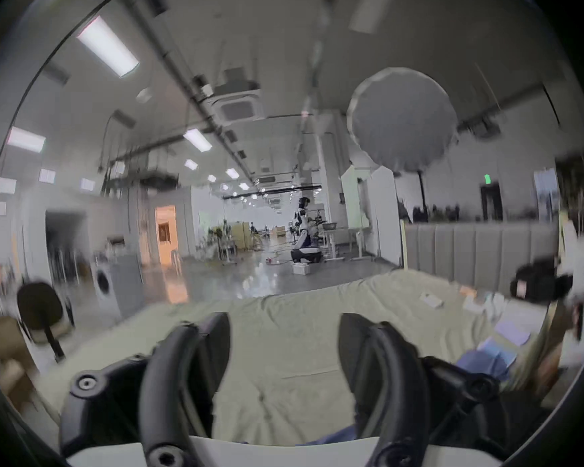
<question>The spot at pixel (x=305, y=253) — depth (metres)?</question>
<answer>4.25 m</answer>
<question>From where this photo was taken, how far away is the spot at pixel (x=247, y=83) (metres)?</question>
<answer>2.63 m</answer>
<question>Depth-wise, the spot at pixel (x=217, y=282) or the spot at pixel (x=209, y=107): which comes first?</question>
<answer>the spot at pixel (x=209, y=107)</answer>
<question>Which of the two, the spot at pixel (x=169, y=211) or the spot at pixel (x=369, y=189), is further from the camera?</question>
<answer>the spot at pixel (x=169, y=211)</answer>
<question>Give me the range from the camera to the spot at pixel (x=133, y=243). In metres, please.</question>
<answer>5.64 m</answer>
